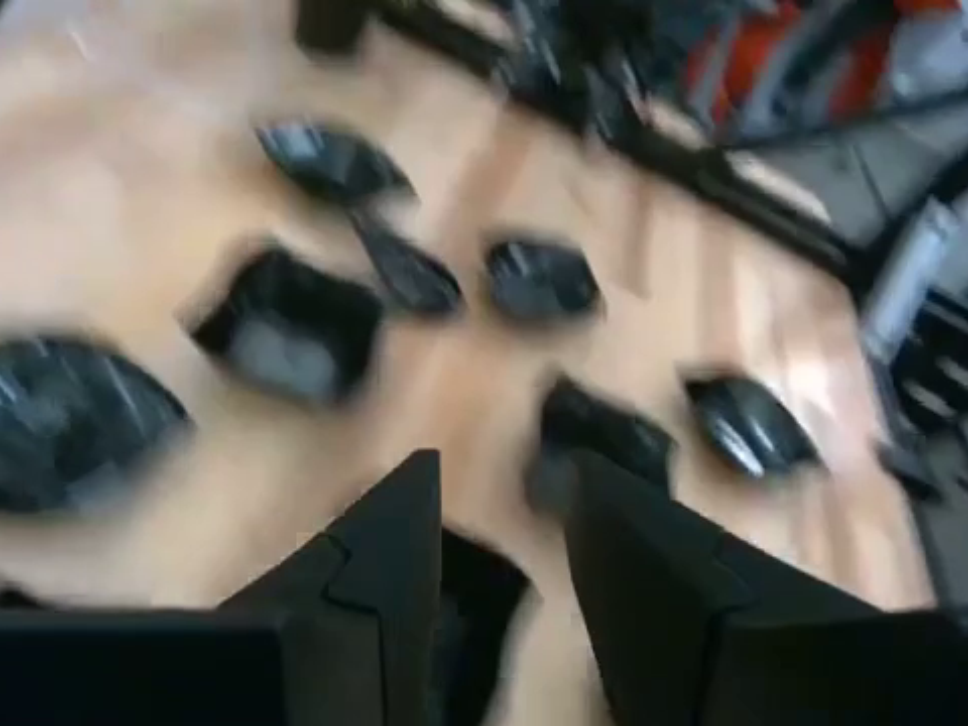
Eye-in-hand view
[request] Does the end effector need a leftward or rightward shift to align with the black teardrop plate located at (31, 426)?
[reply] left
